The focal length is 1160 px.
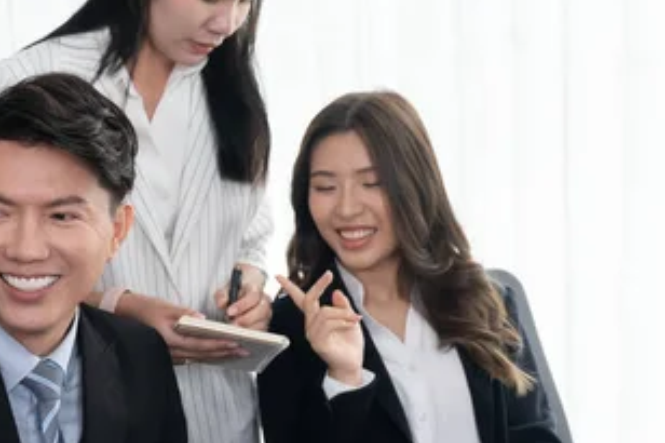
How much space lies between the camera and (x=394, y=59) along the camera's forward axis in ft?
8.60

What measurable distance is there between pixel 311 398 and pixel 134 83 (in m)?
0.57

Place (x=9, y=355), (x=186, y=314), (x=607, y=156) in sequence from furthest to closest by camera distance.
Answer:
(x=607, y=156) > (x=186, y=314) > (x=9, y=355)

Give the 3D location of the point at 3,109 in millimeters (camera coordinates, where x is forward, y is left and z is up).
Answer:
(1309, 372, 127)

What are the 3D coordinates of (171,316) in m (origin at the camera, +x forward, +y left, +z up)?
(1.64, 0.23, -0.13)

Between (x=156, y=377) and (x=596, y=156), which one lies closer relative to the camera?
(x=156, y=377)

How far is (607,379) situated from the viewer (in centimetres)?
246

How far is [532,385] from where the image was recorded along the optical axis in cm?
180

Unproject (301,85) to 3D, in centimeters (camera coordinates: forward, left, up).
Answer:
(279, 8, 33)

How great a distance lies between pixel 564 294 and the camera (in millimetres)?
2461

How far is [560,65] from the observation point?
239cm

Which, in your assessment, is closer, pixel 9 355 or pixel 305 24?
pixel 9 355

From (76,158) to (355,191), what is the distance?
0.55 m

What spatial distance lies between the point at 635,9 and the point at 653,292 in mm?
567

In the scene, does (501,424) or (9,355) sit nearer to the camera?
(9,355)

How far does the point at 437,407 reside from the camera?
1.80 meters

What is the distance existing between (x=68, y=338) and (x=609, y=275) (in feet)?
4.49

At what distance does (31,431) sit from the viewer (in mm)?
1332

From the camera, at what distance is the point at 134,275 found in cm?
182

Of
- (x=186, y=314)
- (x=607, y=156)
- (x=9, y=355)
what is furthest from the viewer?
(x=607, y=156)

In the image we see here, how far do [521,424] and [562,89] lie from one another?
860 mm

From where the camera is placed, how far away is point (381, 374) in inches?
68.6

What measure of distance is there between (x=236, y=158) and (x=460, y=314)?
0.45 m
